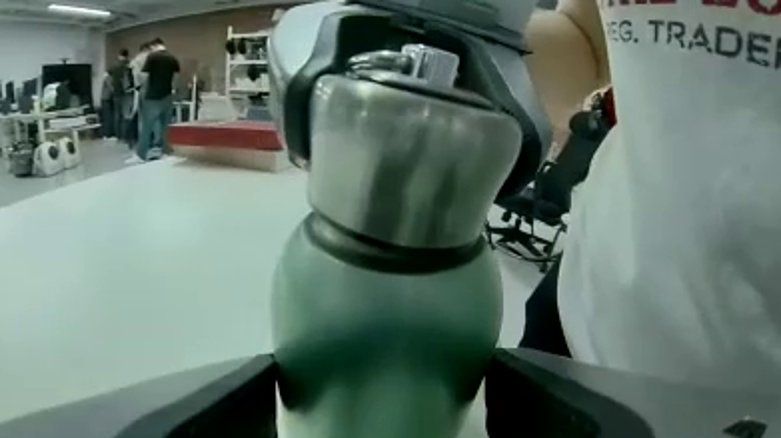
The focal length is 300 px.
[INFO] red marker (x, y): Can't see any red marker
